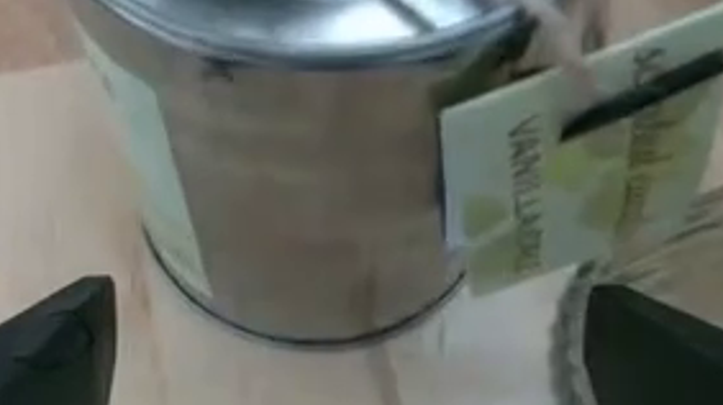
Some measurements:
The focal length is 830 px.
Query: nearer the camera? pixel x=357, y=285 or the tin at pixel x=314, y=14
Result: The tin at pixel x=314, y=14.
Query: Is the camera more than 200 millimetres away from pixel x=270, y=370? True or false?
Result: False.
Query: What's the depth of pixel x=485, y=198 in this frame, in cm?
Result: About 11.1 centimetres.
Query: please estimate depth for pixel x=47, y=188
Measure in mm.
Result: About 176 millimetres.
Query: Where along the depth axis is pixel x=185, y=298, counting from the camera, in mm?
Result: About 165 millimetres.
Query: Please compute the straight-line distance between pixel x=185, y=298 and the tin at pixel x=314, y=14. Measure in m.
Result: About 0.087 metres.
